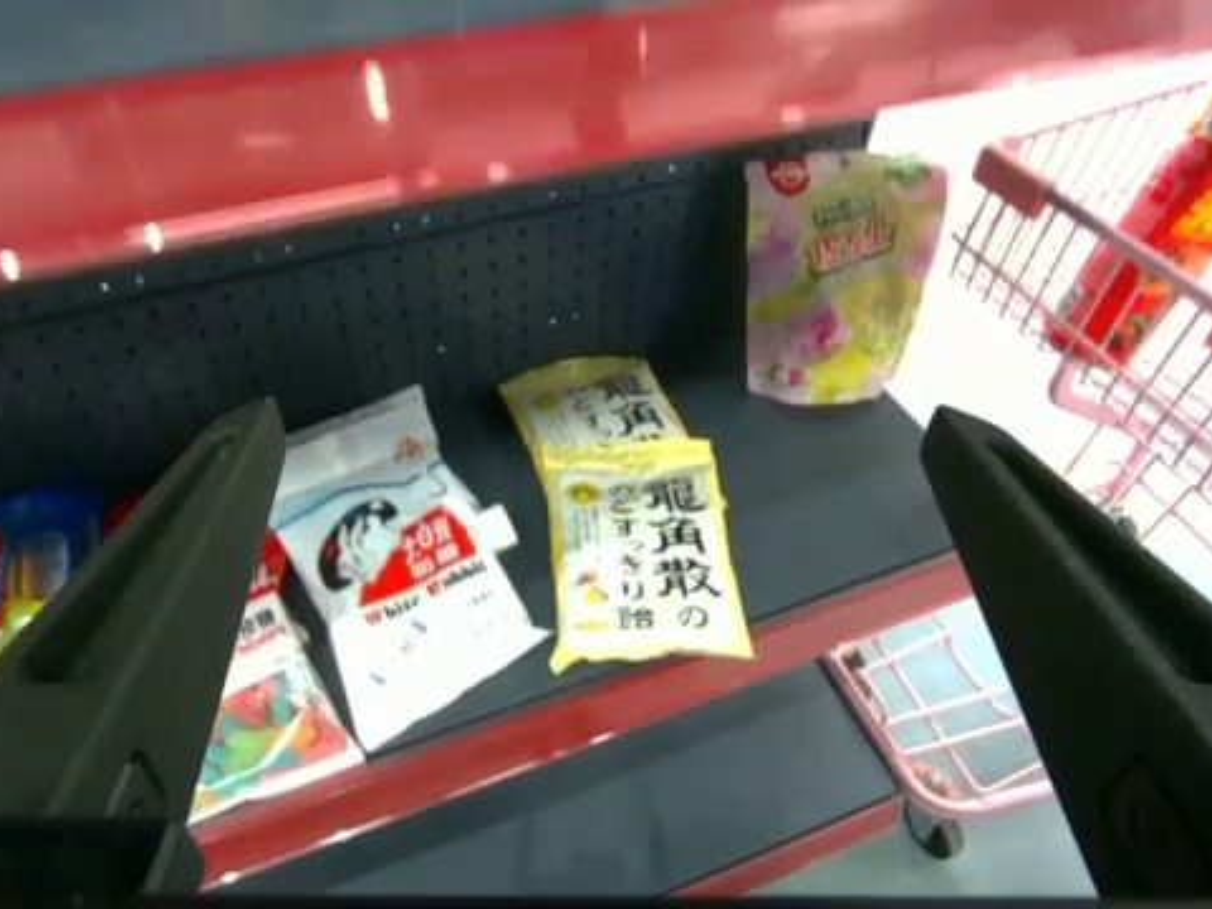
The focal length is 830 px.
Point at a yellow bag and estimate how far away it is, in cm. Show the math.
Pixel: (645, 584)
Edge pixels: (554, 560), (728, 548)
Size in the image = √((728 − 554)² + (560 − 548)²) = 174 px
True size ≈ 12.2 cm
Distance from the camera = focal length × true size ÷ size in the image = 830 × 12.2 ÷ 174 = 58.2 cm
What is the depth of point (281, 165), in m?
0.217
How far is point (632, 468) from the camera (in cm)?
63.5
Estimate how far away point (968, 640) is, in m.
1.123
